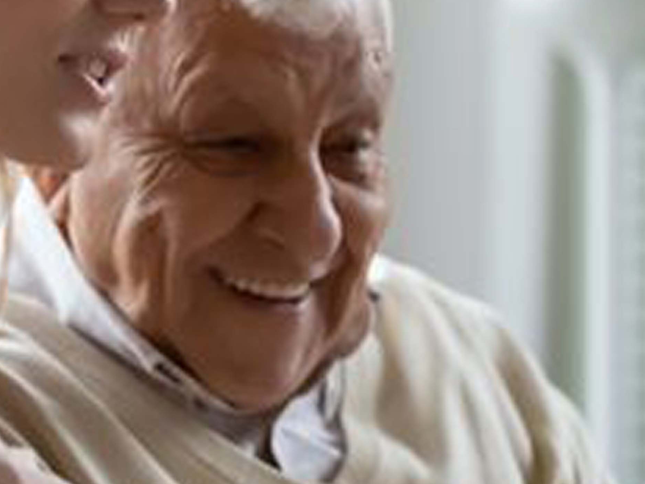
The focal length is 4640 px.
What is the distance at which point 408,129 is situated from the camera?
17.7ft

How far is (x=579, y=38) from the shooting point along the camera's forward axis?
5.23 meters

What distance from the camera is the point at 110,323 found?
2436 millimetres

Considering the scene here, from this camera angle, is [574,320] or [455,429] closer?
[455,429]

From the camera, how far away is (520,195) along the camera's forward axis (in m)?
5.55

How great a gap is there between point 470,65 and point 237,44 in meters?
3.13

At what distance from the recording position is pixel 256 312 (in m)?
2.42

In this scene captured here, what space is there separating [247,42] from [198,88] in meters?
0.04

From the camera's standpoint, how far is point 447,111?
5.46 meters

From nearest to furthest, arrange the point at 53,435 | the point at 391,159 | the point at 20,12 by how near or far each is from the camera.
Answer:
the point at 20,12 < the point at 53,435 < the point at 391,159

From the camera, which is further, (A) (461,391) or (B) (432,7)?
(B) (432,7)

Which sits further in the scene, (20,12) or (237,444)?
(237,444)

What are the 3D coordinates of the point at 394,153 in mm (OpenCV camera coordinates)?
(83, -102, 5369)

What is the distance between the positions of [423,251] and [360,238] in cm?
295

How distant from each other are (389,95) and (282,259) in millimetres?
125

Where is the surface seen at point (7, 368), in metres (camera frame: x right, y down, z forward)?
(-0.16, 0.06, 2.38)

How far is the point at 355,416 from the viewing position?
2558 millimetres

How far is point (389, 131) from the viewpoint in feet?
17.5

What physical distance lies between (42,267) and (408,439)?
235 mm

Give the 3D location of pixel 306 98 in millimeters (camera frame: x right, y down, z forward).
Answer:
(-8, -74, 2393)

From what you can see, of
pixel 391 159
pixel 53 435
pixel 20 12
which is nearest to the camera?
pixel 20 12

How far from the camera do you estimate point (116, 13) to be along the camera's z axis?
79.7 inches

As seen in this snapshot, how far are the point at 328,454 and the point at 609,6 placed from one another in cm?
268
